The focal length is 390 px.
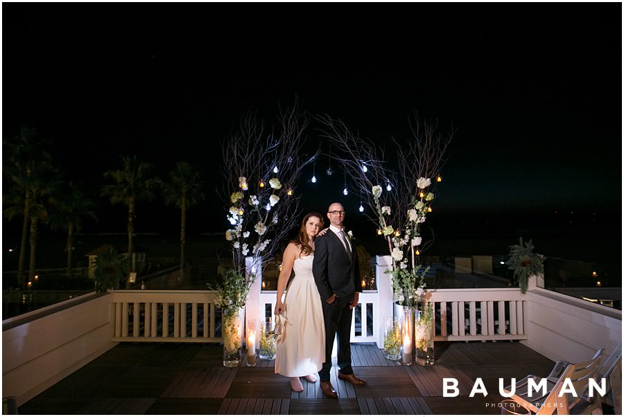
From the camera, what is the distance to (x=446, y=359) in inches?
176

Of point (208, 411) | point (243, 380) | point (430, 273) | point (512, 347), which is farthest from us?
point (430, 273)

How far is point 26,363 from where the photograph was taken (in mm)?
3463

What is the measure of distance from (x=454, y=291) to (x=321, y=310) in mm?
2122

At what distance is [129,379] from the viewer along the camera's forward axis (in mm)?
3916

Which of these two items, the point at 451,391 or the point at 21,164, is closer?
the point at 451,391

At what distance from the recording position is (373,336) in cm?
497

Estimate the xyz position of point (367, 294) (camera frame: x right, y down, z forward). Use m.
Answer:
(0.70, 1.09, 4.91)

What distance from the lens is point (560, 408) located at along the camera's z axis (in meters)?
2.64

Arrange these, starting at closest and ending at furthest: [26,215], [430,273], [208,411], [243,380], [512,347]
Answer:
1. [208,411]
2. [243,380]
3. [512,347]
4. [430,273]
5. [26,215]

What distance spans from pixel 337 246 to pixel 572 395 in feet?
6.64

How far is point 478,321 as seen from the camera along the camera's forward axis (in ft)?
25.2

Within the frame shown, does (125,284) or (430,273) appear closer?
(125,284)

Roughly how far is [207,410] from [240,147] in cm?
325

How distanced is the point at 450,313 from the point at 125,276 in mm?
7518

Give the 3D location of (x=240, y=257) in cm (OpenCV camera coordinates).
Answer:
(-89, 61, 488)

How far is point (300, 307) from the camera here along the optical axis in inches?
145

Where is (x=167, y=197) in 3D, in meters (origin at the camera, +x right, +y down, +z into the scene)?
(-7.96, -0.59, 21.48)

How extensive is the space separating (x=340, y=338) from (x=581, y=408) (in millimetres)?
1917

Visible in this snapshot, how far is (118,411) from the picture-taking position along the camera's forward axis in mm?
3244

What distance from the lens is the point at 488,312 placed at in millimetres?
5047

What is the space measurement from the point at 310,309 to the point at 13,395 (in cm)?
263

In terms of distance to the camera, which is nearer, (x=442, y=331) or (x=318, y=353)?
(x=318, y=353)
